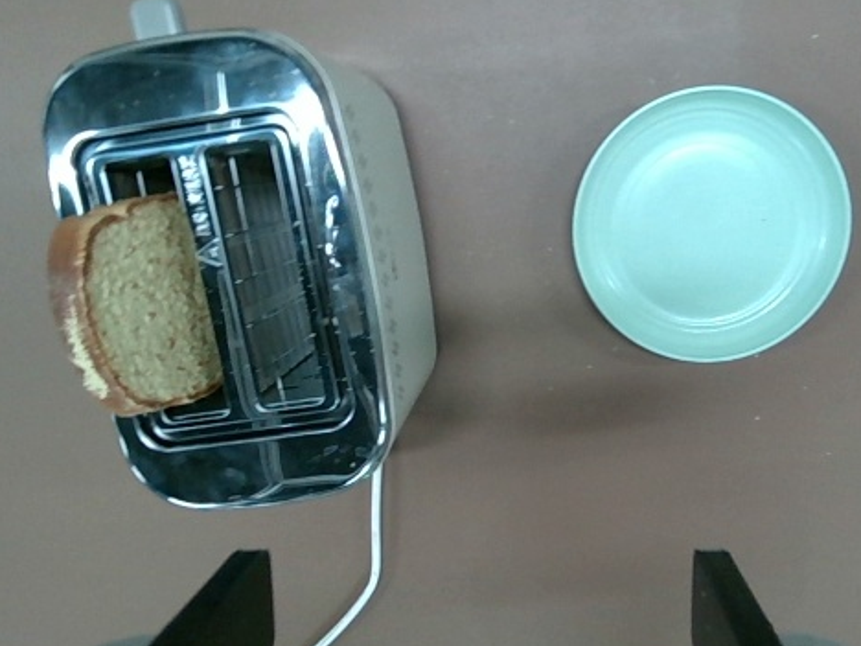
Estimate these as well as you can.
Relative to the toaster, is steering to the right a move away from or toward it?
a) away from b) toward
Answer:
a)
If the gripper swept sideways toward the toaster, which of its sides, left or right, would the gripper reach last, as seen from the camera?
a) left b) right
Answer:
a)
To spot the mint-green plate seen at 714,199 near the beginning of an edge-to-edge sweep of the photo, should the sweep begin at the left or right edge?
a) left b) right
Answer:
b)
